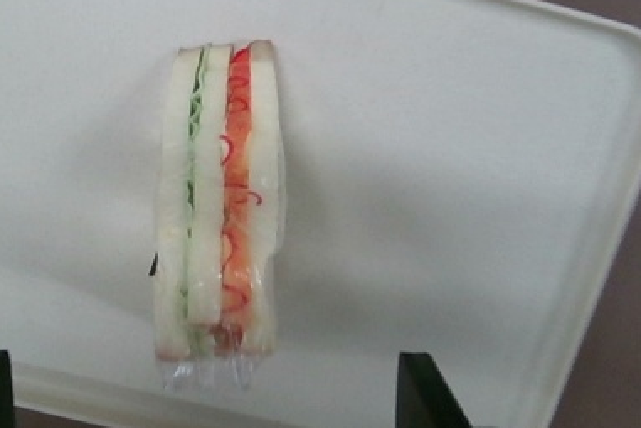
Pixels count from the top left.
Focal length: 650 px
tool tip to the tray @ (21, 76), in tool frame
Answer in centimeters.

10 centimeters left, 6 centimeters up and 17 centimeters forward, relative to the hand.

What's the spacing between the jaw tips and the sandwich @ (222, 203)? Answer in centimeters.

Distance is 10 centimeters.

